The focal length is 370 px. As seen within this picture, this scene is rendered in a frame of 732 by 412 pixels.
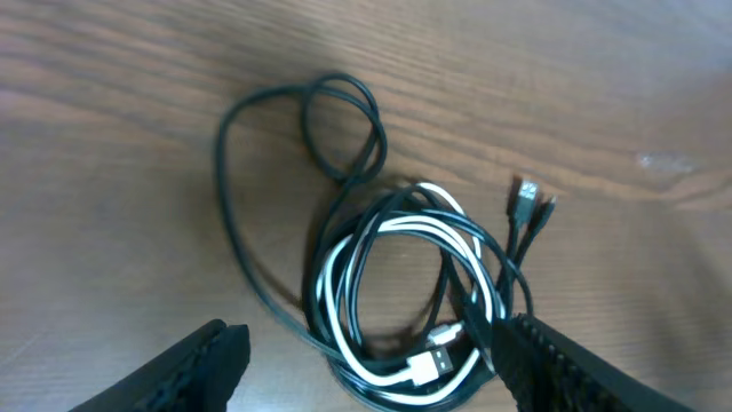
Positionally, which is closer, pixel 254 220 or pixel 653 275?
pixel 254 220

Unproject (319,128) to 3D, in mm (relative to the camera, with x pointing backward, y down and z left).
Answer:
(-231, -49, 31)

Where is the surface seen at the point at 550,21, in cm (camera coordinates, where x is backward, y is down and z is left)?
(-34.5, -17.4, -17.0)

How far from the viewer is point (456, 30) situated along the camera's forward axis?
0.294 m

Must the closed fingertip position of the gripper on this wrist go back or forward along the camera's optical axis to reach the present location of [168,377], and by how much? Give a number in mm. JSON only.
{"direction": "back", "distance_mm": 29}

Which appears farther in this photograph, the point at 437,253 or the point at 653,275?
the point at 653,275

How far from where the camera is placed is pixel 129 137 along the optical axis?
0.189 meters

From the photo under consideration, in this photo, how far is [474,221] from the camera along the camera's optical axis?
0.262m

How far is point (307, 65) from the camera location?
237mm

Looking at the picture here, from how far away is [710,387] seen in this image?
323 mm

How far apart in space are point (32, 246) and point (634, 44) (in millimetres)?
527

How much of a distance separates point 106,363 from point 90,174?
0.292 ft

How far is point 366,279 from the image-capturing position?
8.77 inches

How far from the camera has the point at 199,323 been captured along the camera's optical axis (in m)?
0.184

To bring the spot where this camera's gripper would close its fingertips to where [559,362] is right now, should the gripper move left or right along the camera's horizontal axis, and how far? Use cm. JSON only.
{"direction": "right", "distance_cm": 3.7}

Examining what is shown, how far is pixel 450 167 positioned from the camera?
0.865 feet

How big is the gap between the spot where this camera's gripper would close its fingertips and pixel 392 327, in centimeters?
13.4

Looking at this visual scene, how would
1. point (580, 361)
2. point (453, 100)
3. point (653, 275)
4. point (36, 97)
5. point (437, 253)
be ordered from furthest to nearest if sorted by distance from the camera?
point (653, 275), point (453, 100), point (437, 253), point (36, 97), point (580, 361)

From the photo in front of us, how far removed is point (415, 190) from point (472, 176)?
6.1 cm

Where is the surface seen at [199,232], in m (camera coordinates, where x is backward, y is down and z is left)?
(-0.192, 0.013, 0.088)

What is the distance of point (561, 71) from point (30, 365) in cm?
41.1

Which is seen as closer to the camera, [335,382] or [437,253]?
[335,382]

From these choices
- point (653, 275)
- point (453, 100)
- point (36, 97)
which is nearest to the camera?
point (36, 97)

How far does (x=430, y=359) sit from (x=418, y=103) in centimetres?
16.9

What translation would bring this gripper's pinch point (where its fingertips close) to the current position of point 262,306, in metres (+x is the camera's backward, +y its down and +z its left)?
(-0.102, 0.019, 0.056)

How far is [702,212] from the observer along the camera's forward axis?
37.5cm

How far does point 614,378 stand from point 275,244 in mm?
171
